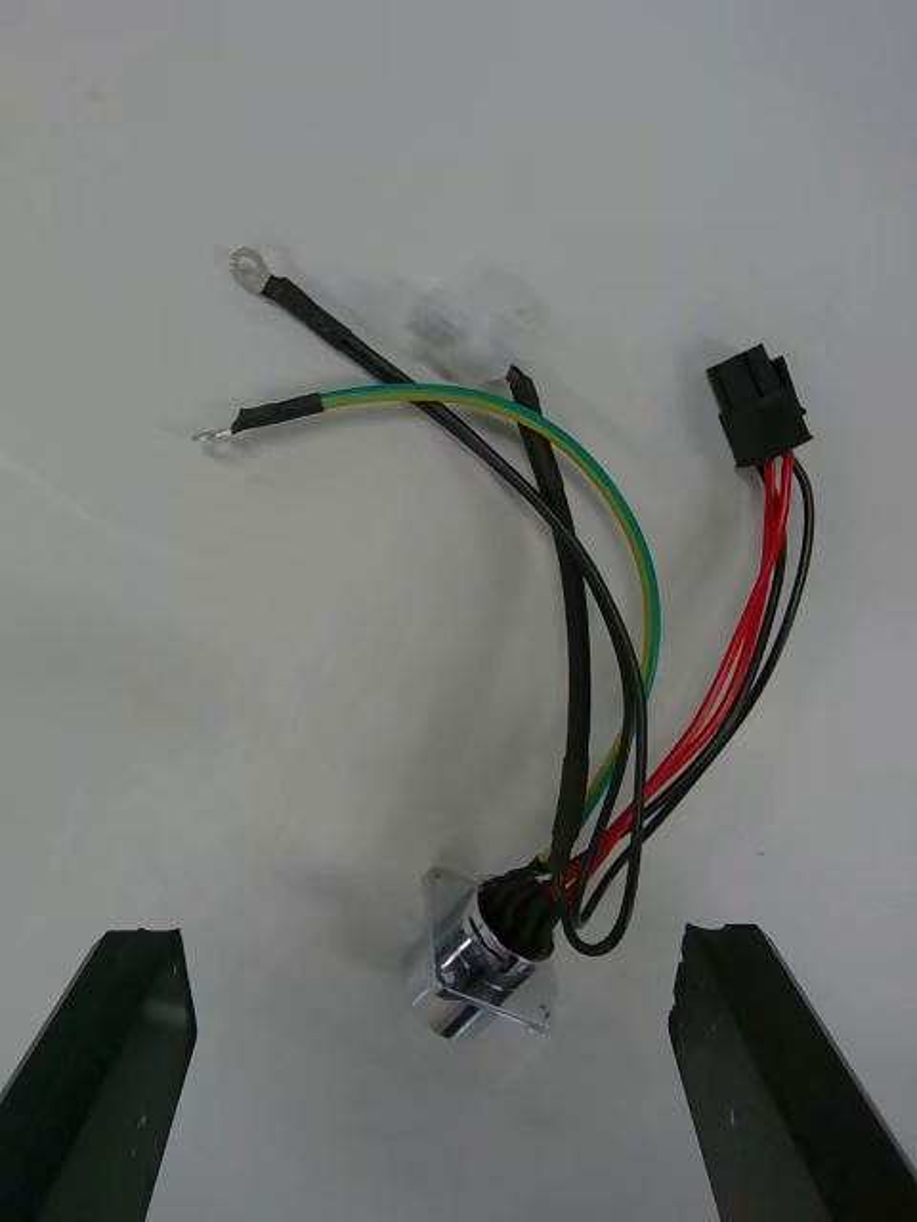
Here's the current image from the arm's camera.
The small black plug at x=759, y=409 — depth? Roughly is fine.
17 cm.
